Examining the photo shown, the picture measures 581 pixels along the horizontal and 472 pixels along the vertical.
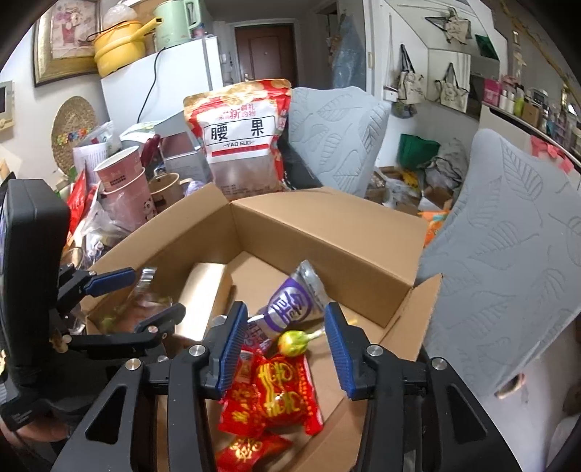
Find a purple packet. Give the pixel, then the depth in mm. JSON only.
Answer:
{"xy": [287, 308], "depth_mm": 201}

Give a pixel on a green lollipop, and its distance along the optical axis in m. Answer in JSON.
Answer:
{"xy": [292, 341], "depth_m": 0.192}

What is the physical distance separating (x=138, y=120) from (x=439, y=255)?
110.1cm

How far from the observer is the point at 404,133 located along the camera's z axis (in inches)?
62.80

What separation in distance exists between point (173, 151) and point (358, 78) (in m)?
1.682

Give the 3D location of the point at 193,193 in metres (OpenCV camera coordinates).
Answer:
(-0.111, -0.065, 0.246)

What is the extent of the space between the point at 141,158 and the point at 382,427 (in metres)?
0.461

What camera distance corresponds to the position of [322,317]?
229mm

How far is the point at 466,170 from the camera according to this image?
1.196 m

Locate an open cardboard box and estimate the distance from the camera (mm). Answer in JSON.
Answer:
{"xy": [326, 232], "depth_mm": 226}

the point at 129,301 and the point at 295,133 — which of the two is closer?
the point at 129,301

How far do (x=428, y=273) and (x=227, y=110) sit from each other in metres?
0.529

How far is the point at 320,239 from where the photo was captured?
214 millimetres

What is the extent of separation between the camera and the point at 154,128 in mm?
358

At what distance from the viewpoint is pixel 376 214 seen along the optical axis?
31.3cm

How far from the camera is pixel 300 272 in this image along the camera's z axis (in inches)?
9.14

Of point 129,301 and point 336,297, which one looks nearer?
point 129,301

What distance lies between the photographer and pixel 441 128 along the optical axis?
1398 mm

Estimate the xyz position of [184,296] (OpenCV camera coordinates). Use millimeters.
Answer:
(-114, 55, 228)

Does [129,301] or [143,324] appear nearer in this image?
[143,324]
